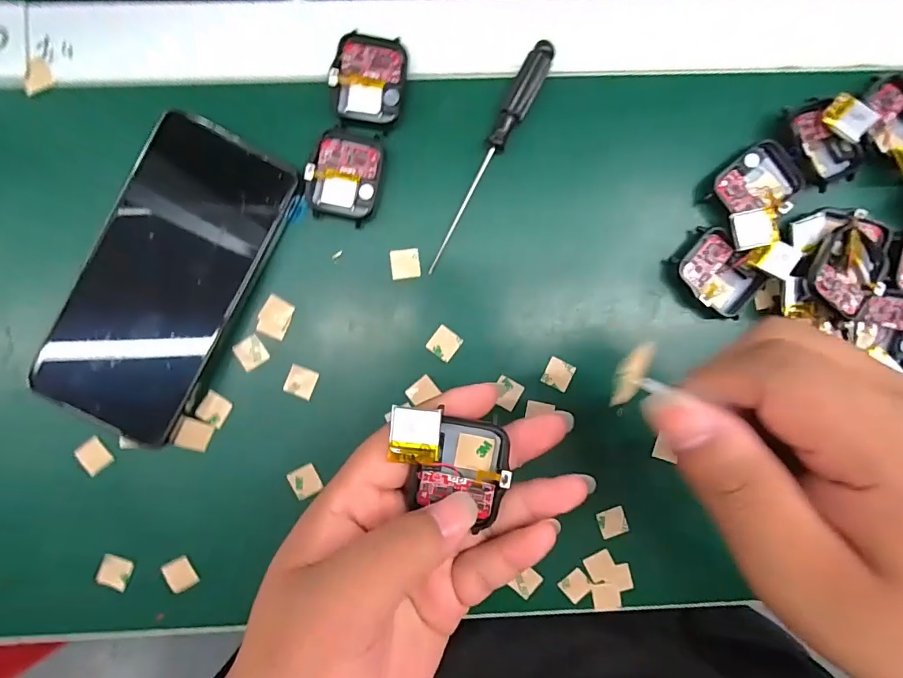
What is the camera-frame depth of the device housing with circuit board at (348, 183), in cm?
24.0
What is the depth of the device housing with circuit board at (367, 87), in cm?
23.8
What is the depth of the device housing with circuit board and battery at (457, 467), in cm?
18.3
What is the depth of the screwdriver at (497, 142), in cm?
24.1
